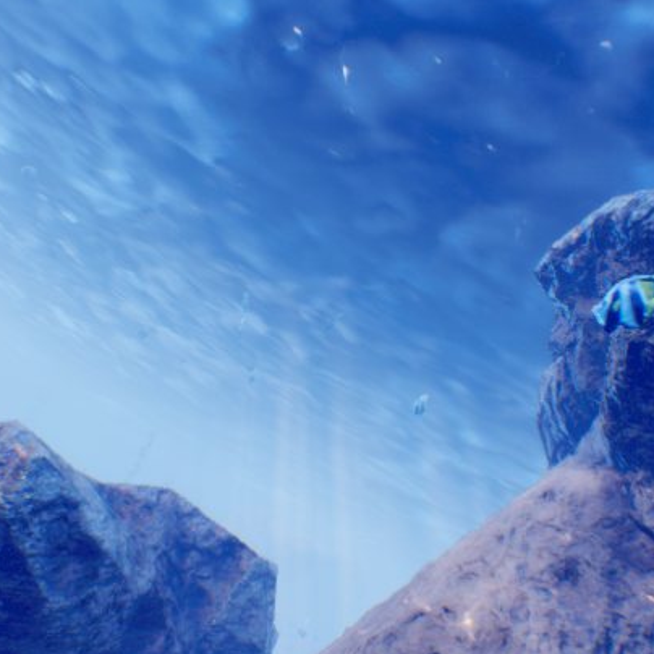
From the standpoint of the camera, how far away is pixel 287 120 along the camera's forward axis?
10.5 m

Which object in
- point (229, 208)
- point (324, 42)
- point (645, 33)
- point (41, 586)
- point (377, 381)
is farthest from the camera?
point (377, 381)

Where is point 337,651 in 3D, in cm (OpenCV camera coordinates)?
(11, 362, 605)

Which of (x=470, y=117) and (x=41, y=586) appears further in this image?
(x=470, y=117)

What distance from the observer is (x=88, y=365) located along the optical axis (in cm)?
4699

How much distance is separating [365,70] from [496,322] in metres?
7.23

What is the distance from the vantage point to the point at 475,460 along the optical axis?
22254 mm

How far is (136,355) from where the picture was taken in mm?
34742

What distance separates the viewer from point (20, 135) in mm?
16141

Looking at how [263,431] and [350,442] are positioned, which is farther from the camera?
[263,431]

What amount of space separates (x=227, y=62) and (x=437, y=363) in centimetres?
1063

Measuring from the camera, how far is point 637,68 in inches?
269

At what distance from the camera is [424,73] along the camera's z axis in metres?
8.23

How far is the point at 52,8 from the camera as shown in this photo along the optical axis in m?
10.7

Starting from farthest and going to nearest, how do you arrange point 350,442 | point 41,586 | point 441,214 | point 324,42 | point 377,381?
point 350,442 → point 377,381 → point 441,214 → point 324,42 → point 41,586

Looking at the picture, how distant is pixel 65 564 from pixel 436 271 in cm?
963

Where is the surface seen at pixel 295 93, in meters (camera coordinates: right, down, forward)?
(-0.62, -4.54, 9.75)

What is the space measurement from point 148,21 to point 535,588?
36.9ft

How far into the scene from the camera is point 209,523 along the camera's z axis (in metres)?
8.11

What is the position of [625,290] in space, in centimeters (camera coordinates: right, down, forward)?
(259, -33, 454)

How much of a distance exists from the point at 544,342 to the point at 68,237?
19.2 m

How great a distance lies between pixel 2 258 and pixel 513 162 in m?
30.4

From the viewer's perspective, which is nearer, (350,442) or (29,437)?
(29,437)
